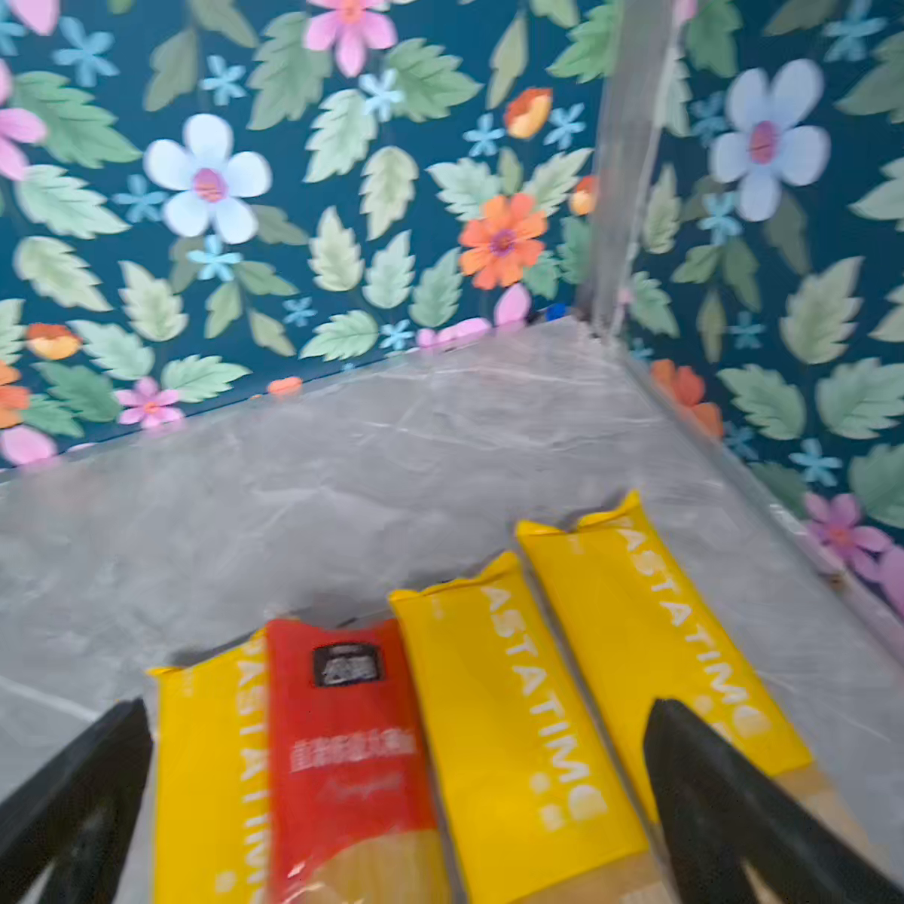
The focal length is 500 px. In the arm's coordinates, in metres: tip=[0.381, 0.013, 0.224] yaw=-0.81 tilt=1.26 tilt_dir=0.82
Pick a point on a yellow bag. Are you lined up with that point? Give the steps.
Yellow bag: pixel (548, 833)
Going straight down, the gripper lands at: (467, 870)
Error right in the image ≈ 0.038 m
Error up in the image ≈ 0.011 m
Image right, in the arm's axes = (cos(yaw), sin(yaw)) = (cos(-0.81), sin(-0.81)) = (0.689, -0.724)
Image up, in the arm's axes = (-sin(yaw), cos(yaw)) = (0.724, 0.689)
Move = error right * image right + error up * image up = 0.038 * (0.689, -0.724) + 0.011 * (0.724, 0.689) = (0.034, -0.020) m
New position = tip + move = (0.381, 0.013) + (0.034, -0.020) = (0.415, -0.007) m
Length of the move = sqrt(0.034^2 + (-0.020)^2) = 0.039 m
Lined up (within 0.02 m)? 0.039 >= 0.02, so no
